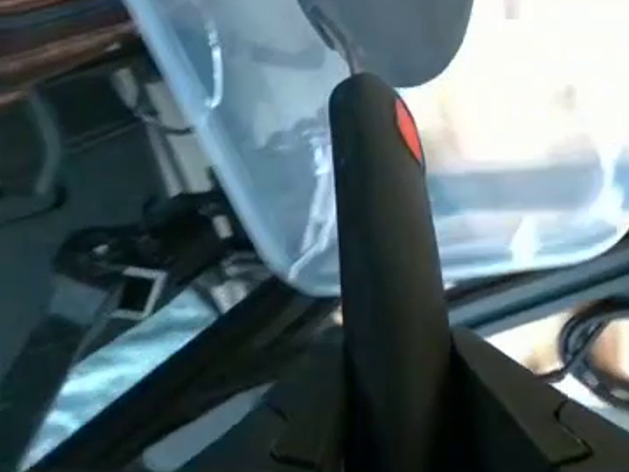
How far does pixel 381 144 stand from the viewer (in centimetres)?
10.9

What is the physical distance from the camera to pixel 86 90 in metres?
1.428

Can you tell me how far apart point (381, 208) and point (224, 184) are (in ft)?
0.680

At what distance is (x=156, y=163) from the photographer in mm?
1685

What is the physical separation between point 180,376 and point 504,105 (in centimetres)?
24.1

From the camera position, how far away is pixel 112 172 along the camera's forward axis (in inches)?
61.53

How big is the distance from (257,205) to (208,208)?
10.65 inches

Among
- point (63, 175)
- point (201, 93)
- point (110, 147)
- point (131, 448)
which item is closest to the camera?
point (131, 448)

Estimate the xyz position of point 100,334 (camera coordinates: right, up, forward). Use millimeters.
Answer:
(-185, -86, 499)

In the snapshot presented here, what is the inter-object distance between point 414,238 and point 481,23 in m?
0.271

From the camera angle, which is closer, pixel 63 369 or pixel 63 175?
pixel 63 369

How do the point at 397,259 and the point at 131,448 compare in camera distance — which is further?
the point at 131,448

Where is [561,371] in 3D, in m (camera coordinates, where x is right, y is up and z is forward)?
(0.171, -0.093, 0.378)

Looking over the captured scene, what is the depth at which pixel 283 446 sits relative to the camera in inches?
2.45

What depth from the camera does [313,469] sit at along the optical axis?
0.058 m

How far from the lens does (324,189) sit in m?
0.338

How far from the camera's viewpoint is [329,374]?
0.082 metres

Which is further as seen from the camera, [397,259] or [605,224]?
[605,224]

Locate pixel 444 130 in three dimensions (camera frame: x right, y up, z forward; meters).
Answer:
(0.086, 0.070, 0.371)

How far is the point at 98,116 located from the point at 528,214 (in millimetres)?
1459

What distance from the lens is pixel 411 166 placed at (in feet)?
0.352

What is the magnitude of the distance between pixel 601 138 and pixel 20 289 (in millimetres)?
1406

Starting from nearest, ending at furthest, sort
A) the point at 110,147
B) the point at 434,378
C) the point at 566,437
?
the point at 566,437 → the point at 434,378 → the point at 110,147
